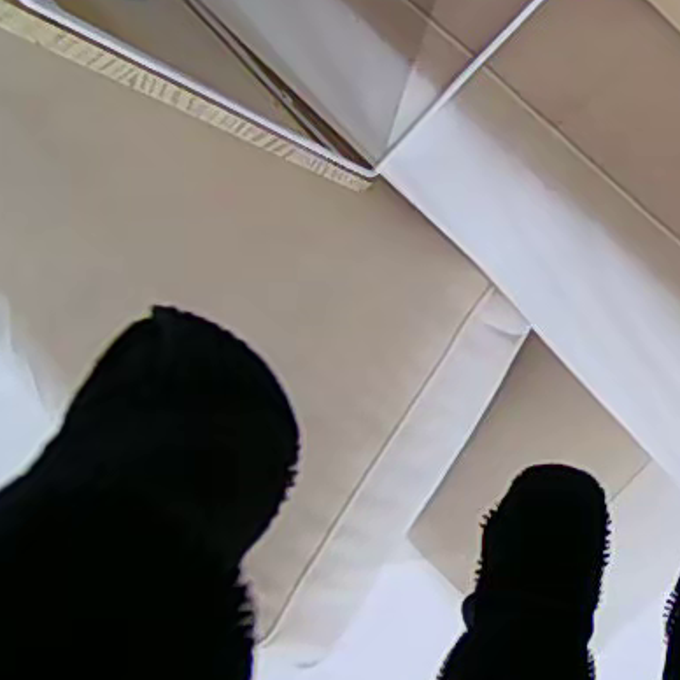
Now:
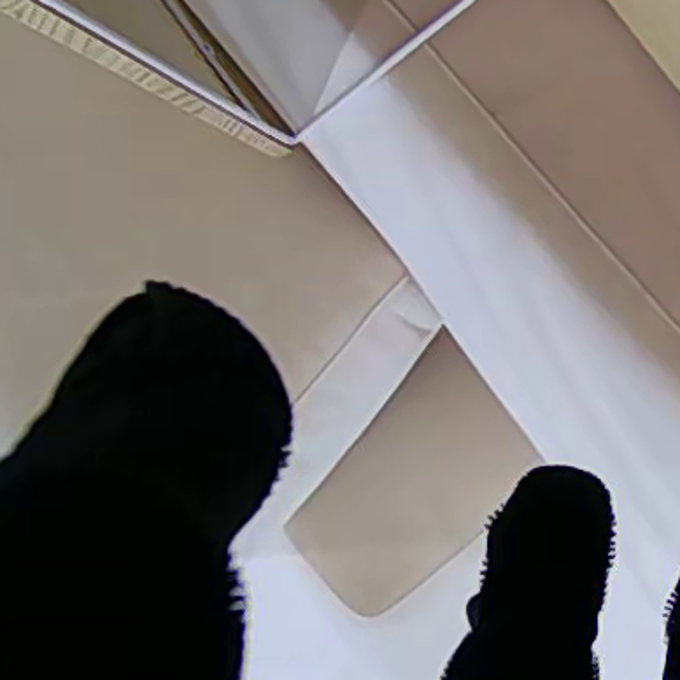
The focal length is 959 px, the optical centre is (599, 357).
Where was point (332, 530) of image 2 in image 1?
[452, 533]
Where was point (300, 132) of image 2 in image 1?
[378, 164]
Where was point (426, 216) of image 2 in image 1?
[502, 228]
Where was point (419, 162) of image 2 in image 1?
[490, 177]
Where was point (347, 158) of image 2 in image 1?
[424, 183]
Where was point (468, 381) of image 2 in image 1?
[563, 379]
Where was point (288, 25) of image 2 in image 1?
[354, 66]
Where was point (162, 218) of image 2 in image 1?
[258, 260]
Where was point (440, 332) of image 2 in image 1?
[529, 335]
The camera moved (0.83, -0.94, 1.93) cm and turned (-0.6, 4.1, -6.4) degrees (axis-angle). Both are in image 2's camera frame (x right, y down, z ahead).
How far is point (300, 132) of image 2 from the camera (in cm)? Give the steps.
Same point in image 1: (378, 164)
Lens distortion: small
Corrected for the turn = (378, 164) rotated by (0.6, -4.1, 6.4) degrees = (328, 122)
Shift in x = 328 - 300 = 28 px
Pixels from centre = 328 - 599 = -271 px
Depth = (focal length * move right - pixels from centre * move ahead) / shift = (959 * 0.83 - (-271) * 1.93) / 28 = (795.97 - (-523.03)) / 28 = 1319 / 28 = 47.1 cm
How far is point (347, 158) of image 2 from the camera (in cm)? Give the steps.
Same point in image 1: (424, 183)
Lens distortion: small
Corrected for the turn = (424, 183) rotated by (0.6, -4.1, 6.4) degrees = (373, 147)
Shift in x = 373 - 347 = 26 px
Pixels from centre = 373 - 599 = -226 px
Depth = (focal length * move right - pixels from centre * move ahead) / shift = (959 * 0.83 - (-226) * 1.93) / 26 = (795.97 - (-436.18)) / 26 = 1232.15 / 26 = 47.4 cm
